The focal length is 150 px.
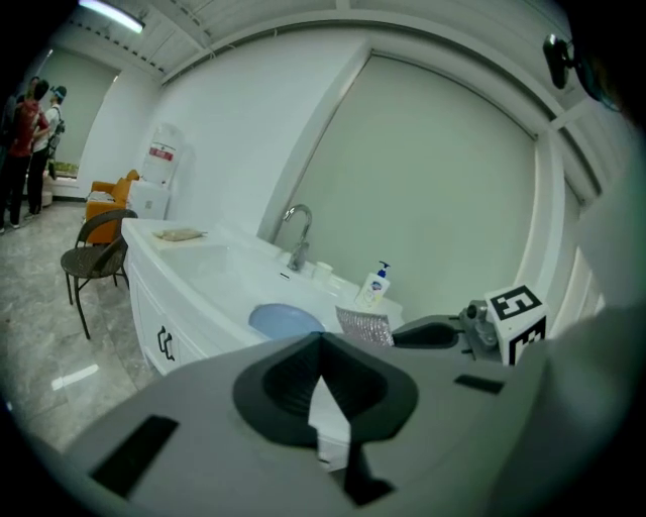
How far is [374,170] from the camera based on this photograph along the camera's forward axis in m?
0.727

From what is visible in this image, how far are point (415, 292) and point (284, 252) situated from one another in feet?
2.311

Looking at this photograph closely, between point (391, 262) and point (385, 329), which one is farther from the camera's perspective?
point (391, 262)

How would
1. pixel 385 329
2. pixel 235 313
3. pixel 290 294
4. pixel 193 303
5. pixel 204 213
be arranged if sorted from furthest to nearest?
1. pixel 204 213
2. pixel 290 294
3. pixel 235 313
4. pixel 193 303
5. pixel 385 329

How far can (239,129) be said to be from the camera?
697 mm

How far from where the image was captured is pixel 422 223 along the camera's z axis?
2.294 ft

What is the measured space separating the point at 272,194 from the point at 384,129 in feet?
2.446

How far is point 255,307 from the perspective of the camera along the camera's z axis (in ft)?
1.688

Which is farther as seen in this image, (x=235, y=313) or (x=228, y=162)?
(x=228, y=162)

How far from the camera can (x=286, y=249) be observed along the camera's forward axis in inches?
33.60

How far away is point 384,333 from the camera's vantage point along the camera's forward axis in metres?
0.163

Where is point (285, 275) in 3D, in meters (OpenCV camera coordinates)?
(-0.145, 0.067, 0.586)

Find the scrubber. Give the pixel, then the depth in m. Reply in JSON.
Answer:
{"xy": [363, 325], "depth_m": 0.171}

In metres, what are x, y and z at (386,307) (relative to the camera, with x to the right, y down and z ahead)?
(0.273, 0.211, 0.604)

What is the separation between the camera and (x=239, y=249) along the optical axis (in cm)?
60.4

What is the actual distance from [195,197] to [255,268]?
0.754 meters

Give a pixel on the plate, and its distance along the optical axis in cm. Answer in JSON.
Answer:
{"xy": [286, 320], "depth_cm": 50.3}

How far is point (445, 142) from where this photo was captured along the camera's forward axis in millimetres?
623

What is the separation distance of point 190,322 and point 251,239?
510mm
